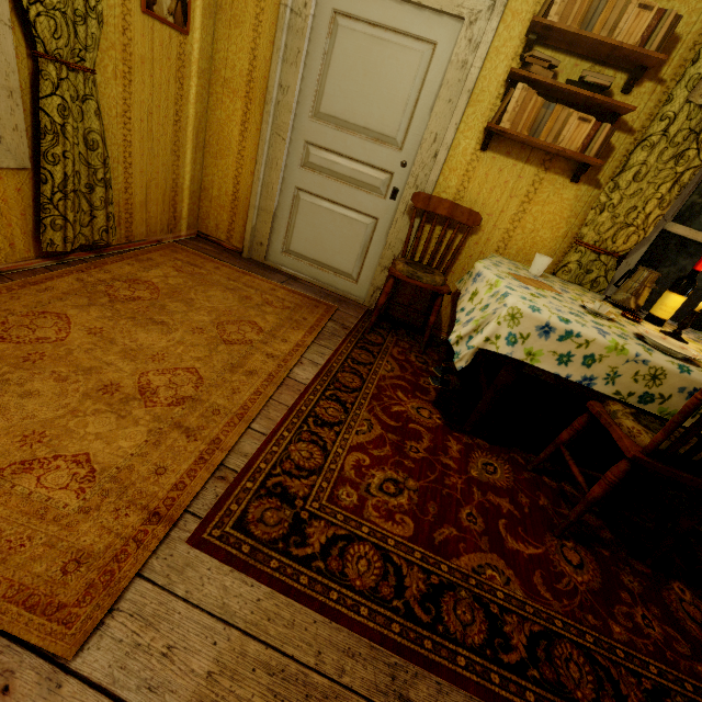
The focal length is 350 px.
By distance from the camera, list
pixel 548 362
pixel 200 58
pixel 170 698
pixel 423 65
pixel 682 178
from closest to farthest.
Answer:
1. pixel 170 698
2. pixel 548 362
3. pixel 682 178
4. pixel 423 65
5. pixel 200 58

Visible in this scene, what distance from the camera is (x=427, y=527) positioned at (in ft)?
4.89

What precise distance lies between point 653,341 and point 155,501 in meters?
2.26

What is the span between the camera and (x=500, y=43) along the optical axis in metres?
2.35

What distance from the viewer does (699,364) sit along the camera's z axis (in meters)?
1.68

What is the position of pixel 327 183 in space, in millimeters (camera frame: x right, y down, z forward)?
(-207, -1465, 3074)

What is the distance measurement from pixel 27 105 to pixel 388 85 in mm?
2269

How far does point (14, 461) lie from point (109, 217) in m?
1.88

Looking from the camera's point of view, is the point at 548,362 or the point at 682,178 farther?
the point at 682,178

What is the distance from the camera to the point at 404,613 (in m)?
1.18

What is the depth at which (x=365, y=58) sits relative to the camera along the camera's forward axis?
8.63ft

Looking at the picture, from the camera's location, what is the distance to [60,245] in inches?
87.0

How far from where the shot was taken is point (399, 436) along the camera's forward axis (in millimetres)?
1928

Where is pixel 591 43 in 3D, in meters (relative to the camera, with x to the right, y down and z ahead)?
(1.43, -1.83, 2.08)

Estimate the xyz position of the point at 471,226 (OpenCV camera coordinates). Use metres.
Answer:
(0.94, -0.97, 2.73)

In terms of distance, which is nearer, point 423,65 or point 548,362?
point 548,362

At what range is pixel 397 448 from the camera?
6.04 ft

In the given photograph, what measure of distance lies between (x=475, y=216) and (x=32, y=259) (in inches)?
119

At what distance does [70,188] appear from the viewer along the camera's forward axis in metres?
2.12

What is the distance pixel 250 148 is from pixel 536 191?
2392 mm

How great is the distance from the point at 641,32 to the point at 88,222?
354 centimetres

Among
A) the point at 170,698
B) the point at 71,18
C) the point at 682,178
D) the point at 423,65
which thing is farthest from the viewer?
the point at 423,65
